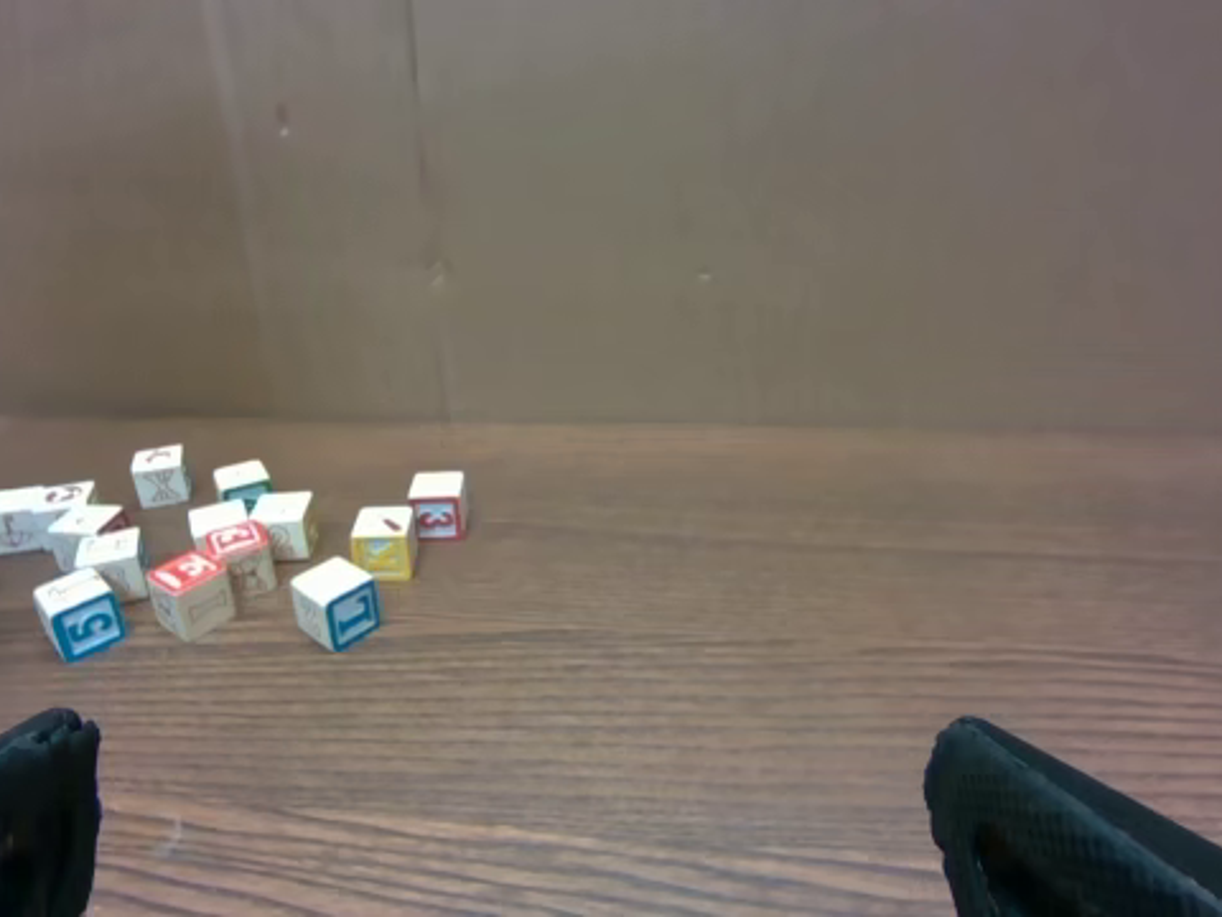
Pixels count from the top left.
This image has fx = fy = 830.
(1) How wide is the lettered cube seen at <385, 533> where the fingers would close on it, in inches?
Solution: 1.3 inches.
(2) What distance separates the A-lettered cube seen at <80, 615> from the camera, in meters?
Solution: 0.402 meters.
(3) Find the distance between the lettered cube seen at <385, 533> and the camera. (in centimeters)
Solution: 44.2 centimeters.
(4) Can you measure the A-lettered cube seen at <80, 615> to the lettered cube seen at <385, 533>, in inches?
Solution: 6.0 inches.
